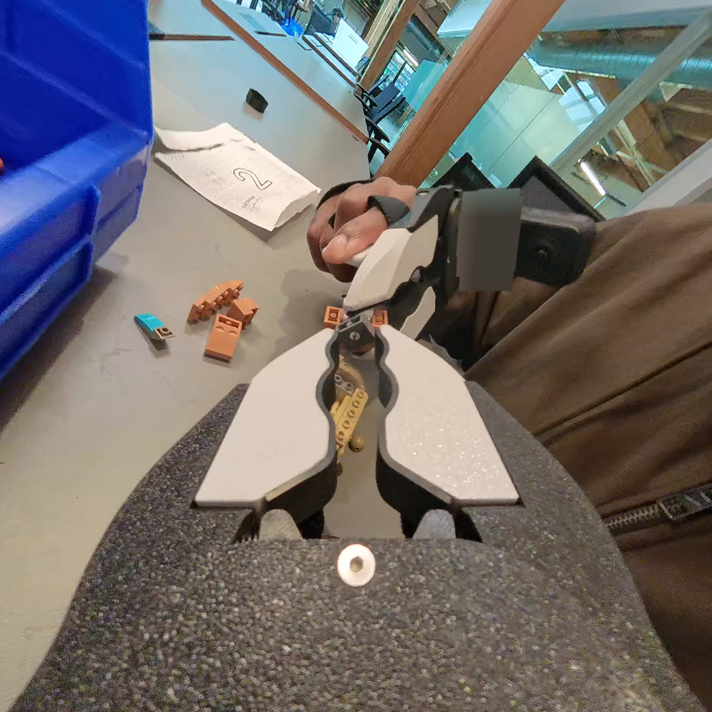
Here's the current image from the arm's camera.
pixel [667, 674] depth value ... 4.2 cm
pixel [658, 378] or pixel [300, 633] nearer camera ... pixel [300, 633]
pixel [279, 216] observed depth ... 31.8 cm
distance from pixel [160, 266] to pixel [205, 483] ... 19.8 cm
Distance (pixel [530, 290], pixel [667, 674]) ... 35.3 cm
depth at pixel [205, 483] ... 6.7 cm
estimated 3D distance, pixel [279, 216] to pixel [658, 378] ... 34.5 cm
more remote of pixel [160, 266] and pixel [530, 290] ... pixel [530, 290]
